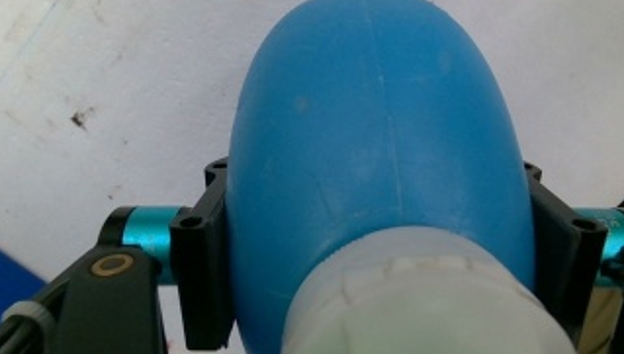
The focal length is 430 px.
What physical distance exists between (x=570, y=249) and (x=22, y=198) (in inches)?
10.01

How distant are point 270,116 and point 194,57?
147 millimetres

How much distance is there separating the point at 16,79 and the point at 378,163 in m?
0.218

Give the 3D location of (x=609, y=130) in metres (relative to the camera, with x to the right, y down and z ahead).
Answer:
(0.163, -0.026, 0.224)

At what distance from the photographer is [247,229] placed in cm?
8.3

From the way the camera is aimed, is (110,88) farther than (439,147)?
Yes

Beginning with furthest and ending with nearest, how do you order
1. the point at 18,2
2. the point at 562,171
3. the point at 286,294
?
the point at 562,171, the point at 18,2, the point at 286,294

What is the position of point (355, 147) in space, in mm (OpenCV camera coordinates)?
(8, -5, 78)

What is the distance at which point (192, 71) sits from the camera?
0.217 m

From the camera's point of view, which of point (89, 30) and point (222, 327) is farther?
point (89, 30)

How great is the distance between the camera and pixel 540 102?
0.220m

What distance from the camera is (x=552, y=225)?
0.273 ft

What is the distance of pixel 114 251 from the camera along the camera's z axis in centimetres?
8.0

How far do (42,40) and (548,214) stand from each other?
0.234 metres

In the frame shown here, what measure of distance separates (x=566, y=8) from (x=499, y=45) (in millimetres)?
38

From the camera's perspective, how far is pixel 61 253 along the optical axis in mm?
239

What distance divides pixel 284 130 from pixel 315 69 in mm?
14

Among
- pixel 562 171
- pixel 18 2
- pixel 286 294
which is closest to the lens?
pixel 286 294

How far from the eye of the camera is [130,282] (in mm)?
70

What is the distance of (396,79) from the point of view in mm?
83

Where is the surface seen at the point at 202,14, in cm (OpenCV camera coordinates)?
(-5.3, -8.0, 21.0)

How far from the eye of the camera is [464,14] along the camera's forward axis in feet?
0.687

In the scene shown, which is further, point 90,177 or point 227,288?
point 90,177
